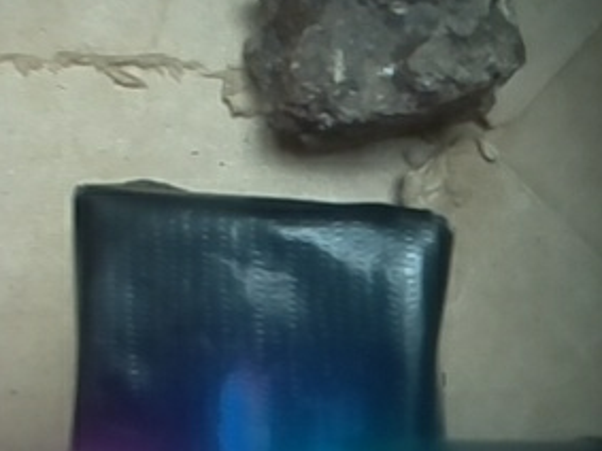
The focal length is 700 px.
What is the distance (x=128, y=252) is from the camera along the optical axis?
0.080m

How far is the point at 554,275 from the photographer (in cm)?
11.1

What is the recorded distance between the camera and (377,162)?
0.357ft

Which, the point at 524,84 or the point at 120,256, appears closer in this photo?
the point at 120,256

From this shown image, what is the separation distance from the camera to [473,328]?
10.9 cm

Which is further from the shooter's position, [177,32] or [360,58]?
[177,32]

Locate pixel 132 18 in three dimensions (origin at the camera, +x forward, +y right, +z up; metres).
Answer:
(0.104, -0.025, 0.031)

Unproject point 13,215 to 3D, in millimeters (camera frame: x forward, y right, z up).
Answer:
(100, -42, 2)

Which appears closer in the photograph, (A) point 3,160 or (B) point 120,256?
(B) point 120,256

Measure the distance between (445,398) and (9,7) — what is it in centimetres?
8.8

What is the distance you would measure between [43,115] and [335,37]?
4.6 centimetres

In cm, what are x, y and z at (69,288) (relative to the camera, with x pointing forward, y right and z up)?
(10.0, -3.4, -0.9)

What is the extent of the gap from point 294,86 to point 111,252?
3.0 centimetres

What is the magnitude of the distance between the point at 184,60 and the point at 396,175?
0.036 meters

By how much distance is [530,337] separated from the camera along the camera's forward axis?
0.110 metres

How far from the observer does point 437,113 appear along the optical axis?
0.093 m

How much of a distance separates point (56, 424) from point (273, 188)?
0.048 meters

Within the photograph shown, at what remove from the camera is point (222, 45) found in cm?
10.6

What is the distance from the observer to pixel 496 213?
11.0cm

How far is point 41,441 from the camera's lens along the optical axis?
97 millimetres
